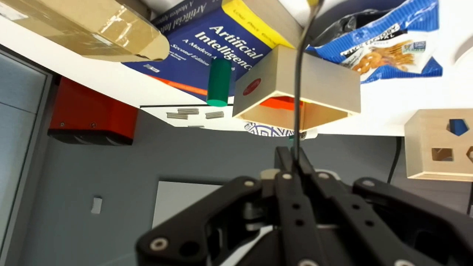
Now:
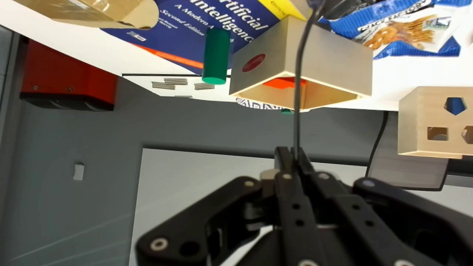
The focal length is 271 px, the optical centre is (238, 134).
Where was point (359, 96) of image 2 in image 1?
[349, 114]
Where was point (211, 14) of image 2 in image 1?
[213, 46]
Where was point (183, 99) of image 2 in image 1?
[196, 131]
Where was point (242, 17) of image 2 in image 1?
[240, 47]
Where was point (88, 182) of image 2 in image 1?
[105, 215]
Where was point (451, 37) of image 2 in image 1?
[431, 58]
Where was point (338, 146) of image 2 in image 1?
[354, 176]
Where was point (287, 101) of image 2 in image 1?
[287, 122]
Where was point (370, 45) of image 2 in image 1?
[358, 70]
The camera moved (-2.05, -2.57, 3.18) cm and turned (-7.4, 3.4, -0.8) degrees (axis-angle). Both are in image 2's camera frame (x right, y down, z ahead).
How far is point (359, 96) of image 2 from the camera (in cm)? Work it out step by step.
In image 1: (349, 114)
Lens distortion: small
Without the rotation = (349, 114) rotated by (7.4, -3.4, 0.8) degrees = (333, 81)
Shift in x = 333 − 359 = -26 px
Pixels from centre = 333 − 238 = 95 px
Depth = (focal length × move right − pixels from centre × move ahead) ÷ shift = (271 × (-2.05) − 95 × 3.18) ÷ (-26) = (-555.55 − 302.1) ÷ (-26) = -857.65 ÷ (-26) = 33.0 cm
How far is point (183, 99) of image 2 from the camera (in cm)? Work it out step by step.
In image 1: (196, 131)
Lens distortion: small
Without the rotation = (196, 131) rotated by (7.4, -3.4, 0.8) degrees = (179, 95)
Shift in x = 179 − 183 = -4 px, too small to triangulate
Depth by eye ≈ 204.1 cm
